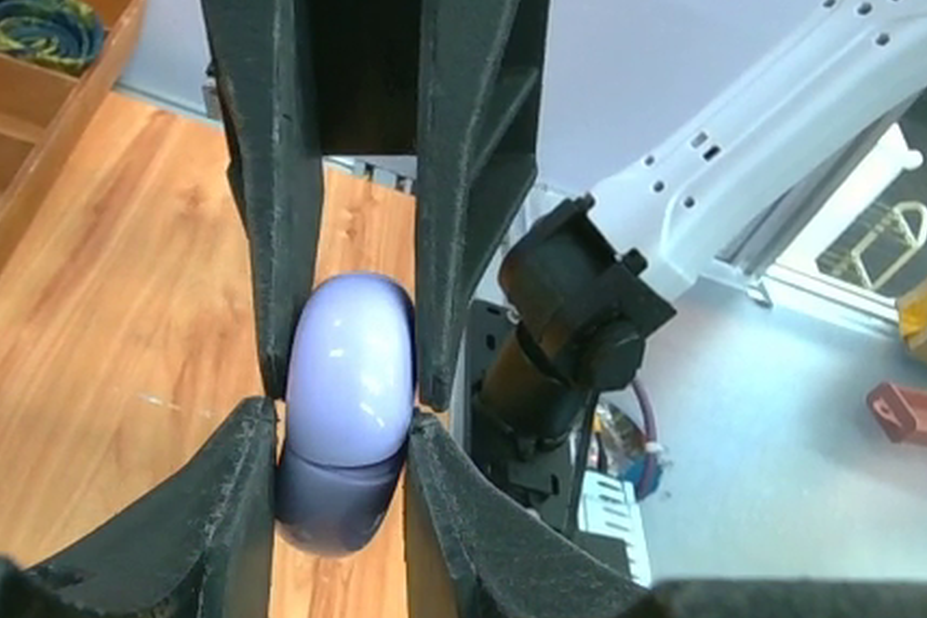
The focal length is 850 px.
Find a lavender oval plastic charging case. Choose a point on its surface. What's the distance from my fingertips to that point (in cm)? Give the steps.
Where the fingertips would meet: pixel (337, 421), depth ~ 14.9 cm
Lavender oval plastic charging case: pixel (351, 385), depth ~ 12.6 cm
Ahead = object depth - fingertip depth = 12.6 - 14.9 = -2.3 cm
Right of the fingertips ~ 0.2 cm
Down from the fingertips ~ -0.8 cm
Total distance = sqrt(ahead**2 + right**2 + down**2) = sqrt((-2.3)**2 + 0.2**2 + (-0.8)**2) = 2.4 cm
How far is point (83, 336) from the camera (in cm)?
48.9
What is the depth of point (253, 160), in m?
0.143
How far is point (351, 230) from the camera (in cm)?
64.5
